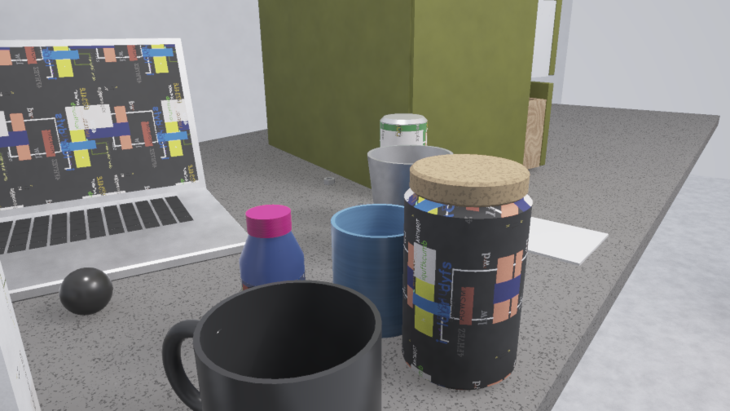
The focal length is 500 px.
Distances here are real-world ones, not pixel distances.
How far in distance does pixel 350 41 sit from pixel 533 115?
1.022 ft

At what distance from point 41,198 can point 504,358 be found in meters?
0.60

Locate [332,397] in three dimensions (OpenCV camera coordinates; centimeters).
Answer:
(-1.4, 8.2, 21.3)

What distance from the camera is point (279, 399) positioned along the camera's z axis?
206 mm

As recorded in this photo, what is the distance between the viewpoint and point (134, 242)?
53.9 centimetres

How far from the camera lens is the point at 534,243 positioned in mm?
549

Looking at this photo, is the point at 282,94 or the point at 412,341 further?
the point at 282,94

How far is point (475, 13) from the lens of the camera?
65.7 centimetres

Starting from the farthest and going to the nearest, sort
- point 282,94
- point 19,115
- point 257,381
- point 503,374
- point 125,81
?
1. point 282,94
2. point 125,81
3. point 19,115
4. point 503,374
5. point 257,381

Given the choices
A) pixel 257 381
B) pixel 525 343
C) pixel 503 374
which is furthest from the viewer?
pixel 525 343

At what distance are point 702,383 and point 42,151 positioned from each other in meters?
1.95

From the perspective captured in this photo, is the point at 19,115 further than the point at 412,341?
Yes

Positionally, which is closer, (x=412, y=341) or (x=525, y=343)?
(x=412, y=341)

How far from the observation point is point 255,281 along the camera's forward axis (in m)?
0.33

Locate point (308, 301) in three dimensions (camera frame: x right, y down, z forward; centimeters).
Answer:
(-3.3, 5.5, 29.0)

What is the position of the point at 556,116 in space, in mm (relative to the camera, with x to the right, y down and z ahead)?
(535, -249, 1395)

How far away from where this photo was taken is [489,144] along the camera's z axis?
0.74 m

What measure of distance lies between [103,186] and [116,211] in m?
0.06

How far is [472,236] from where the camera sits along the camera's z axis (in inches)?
11.30

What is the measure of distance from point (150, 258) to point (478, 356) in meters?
0.34

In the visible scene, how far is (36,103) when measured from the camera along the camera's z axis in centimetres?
63.3

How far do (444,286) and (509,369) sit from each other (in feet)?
0.27

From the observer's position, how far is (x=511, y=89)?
73.1 centimetres
